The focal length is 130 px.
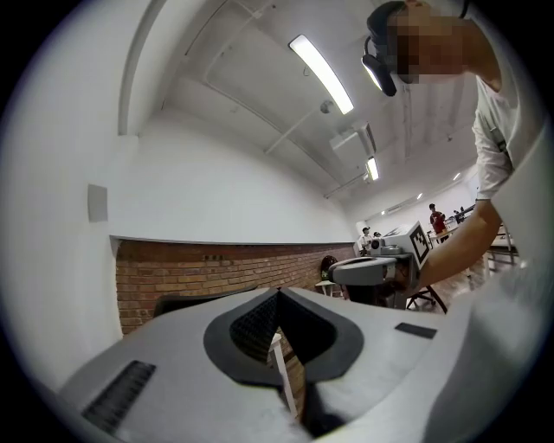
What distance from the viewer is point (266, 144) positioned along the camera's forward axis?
89.57 inches

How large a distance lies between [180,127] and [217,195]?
1063 mm

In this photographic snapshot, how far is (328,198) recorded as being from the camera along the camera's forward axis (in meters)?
4.034

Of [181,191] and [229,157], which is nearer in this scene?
[181,191]

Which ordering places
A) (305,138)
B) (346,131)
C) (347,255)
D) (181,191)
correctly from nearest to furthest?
(181,191) < (346,131) < (305,138) < (347,255)

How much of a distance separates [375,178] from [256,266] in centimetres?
423.1

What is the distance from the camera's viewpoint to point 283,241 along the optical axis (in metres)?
1.831

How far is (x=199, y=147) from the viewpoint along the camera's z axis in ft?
4.351

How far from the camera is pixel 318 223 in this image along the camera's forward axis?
281.7 cm

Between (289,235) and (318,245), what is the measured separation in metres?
1.010

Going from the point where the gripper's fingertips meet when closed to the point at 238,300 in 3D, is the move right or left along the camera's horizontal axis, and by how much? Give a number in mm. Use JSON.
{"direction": "left", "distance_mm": 36}

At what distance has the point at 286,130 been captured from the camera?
2.242 meters

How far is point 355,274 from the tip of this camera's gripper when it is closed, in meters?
0.113

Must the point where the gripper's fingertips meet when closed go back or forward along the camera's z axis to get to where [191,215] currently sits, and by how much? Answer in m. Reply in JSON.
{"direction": "forward", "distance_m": 0.939}

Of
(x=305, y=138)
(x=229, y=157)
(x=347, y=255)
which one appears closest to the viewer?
(x=229, y=157)

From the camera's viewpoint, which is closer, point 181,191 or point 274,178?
point 181,191

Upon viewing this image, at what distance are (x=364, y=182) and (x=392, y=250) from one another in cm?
529.8

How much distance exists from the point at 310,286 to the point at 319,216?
1.633m

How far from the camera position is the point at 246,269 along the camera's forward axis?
1.355 m

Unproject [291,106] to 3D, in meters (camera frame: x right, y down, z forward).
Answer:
(0.209, -1.995, 1.824)

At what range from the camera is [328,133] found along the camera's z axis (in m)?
2.407

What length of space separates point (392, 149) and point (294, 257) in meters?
4.541

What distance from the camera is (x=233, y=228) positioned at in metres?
1.336

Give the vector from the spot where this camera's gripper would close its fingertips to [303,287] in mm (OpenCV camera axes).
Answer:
(369, 980, 1776)

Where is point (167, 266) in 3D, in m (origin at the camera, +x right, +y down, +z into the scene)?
(-0.915, 0.373, 0.844)

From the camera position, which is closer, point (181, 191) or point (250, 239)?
point (181, 191)

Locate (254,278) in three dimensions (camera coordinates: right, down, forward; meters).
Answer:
(-0.281, 0.635, 1.377)
